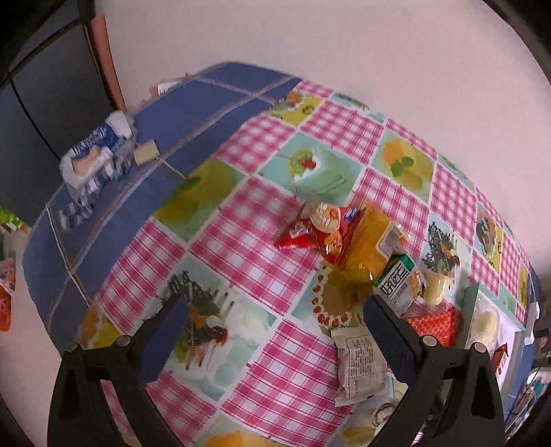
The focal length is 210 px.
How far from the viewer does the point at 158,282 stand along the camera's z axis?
7.85 inches

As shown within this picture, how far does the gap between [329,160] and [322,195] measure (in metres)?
0.065

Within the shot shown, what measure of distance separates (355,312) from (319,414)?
121mm

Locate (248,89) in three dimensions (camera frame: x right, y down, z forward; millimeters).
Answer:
(-53, -299, 355)

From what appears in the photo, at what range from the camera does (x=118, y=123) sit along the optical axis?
24.7cm

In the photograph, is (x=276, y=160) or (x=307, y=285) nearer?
(x=307, y=285)

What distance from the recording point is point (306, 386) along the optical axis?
6.78 inches

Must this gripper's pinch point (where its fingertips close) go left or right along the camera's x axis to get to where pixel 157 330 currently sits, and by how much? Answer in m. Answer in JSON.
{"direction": "left", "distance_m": 0.047}

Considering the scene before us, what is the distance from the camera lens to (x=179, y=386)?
15.9 cm

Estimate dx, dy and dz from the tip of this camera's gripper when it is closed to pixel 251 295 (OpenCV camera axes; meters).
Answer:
(-0.023, 0.025, 0.076)

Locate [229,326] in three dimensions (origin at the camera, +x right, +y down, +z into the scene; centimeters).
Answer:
(-4.5, 8.9, 19.2)

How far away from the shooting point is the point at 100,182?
0.192 meters

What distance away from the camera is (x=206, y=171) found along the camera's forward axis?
0.261 metres

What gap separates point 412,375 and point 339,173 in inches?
10.53

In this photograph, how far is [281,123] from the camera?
12.22 inches

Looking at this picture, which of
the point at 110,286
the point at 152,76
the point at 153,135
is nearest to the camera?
the point at 110,286

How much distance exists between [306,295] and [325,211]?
0.284 ft

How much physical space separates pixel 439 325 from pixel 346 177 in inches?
9.34

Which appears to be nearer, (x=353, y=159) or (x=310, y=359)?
(x=310, y=359)

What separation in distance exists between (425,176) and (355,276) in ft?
0.835

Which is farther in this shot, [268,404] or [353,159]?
[353,159]

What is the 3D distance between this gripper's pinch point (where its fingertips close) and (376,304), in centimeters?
6.4

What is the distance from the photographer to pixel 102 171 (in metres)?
0.193

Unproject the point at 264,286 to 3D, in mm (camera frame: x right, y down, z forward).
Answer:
(-11, 52, 211)

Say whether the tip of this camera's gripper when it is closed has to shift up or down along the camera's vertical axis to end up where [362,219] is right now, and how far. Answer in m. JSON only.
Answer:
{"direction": "up", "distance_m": 0.052}

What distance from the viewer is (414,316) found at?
0.676 feet

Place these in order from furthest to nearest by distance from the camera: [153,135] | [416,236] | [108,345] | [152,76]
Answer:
[152,76], [153,135], [416,236], [108,345]
